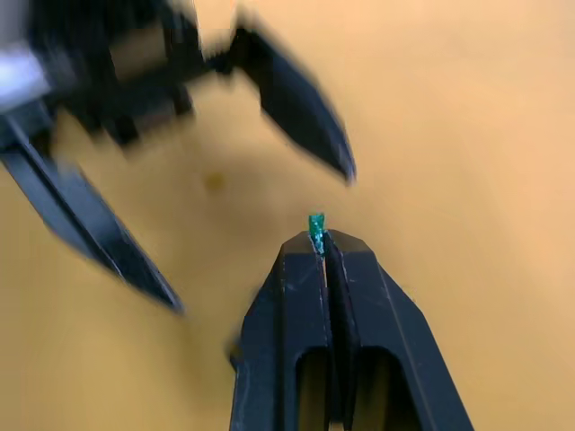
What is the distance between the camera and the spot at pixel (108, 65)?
0.106m
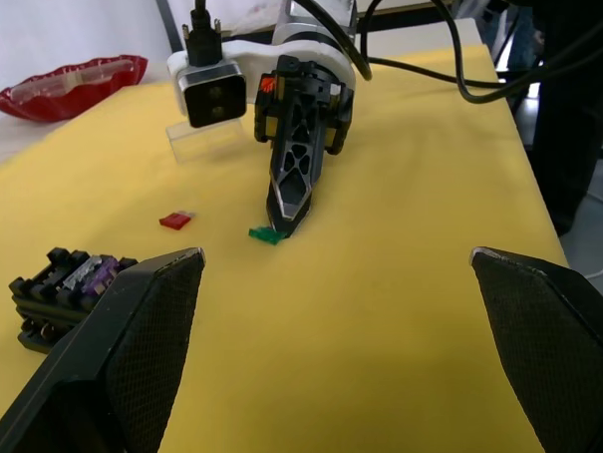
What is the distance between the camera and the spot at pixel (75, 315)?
0.179m
